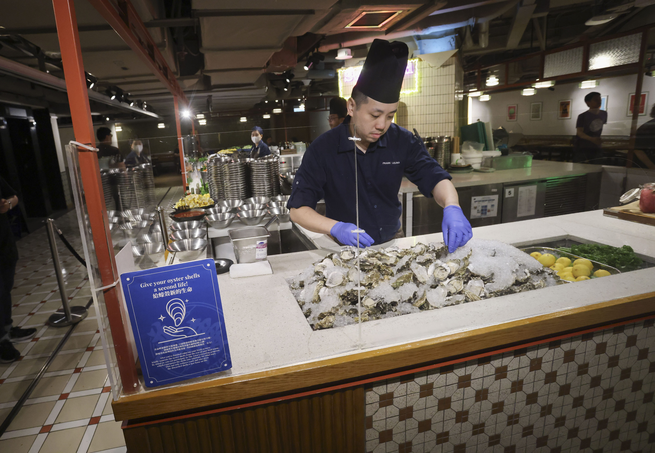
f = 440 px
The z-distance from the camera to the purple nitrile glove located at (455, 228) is one hundred eighty-one centimetres.
